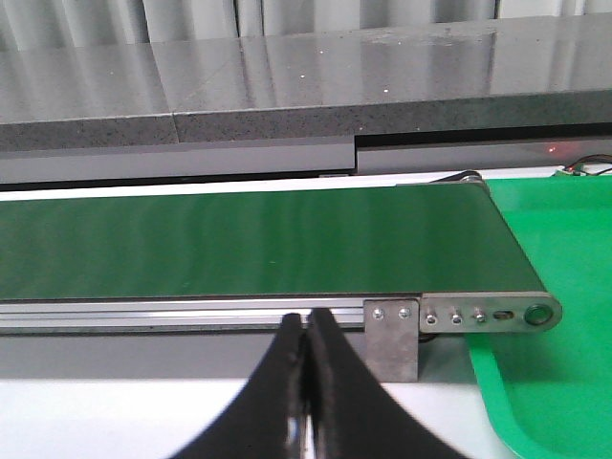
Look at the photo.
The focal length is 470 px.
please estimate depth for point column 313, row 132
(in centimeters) about 57.9 cm
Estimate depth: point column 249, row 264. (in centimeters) about 32.7 cm
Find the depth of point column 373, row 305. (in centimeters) about 29.0 cm
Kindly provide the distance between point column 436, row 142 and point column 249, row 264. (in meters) about 0.363 m
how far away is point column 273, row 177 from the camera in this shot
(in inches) about 24.5 in
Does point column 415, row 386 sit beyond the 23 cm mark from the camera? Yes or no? yes
